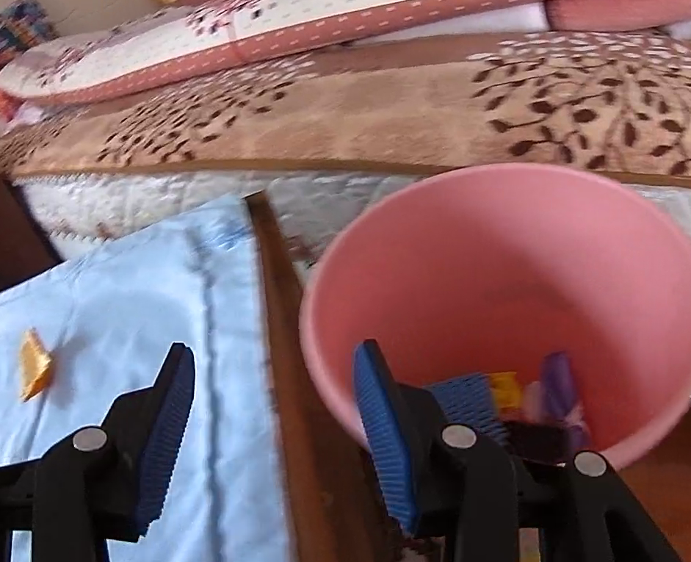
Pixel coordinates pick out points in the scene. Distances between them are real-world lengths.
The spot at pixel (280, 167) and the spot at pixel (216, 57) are 0.359 metres apart.
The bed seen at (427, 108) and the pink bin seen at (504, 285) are 0.208 metres apart.
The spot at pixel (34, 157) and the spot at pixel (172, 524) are 0.927 metres apart.
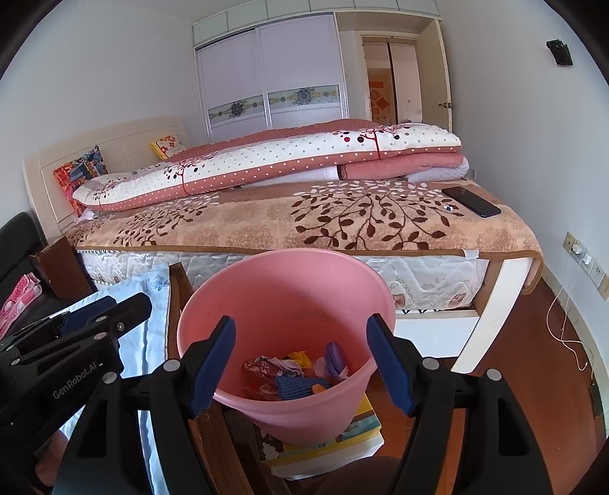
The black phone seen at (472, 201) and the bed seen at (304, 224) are 0.376 metres apart.
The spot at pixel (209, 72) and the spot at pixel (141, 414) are 3.251 metres apart.
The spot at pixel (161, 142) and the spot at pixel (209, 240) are 1.829 metres apart.
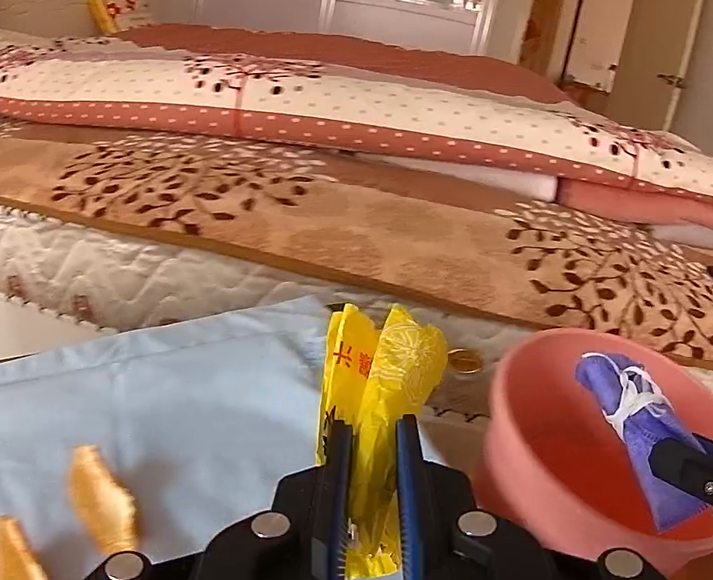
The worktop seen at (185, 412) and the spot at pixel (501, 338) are 0.362 metres apart.
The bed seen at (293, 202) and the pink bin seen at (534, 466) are 0.416 metres apart.
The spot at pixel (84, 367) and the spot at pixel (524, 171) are 0.624 metres apart.
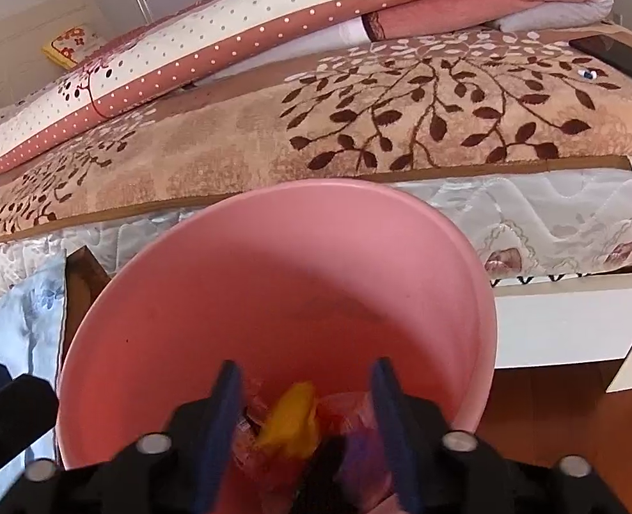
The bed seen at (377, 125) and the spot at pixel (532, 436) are 0.532 metres apart.
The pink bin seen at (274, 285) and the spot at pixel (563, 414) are 0.556 metres apart.
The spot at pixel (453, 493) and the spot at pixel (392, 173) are 0.294 metres apart.
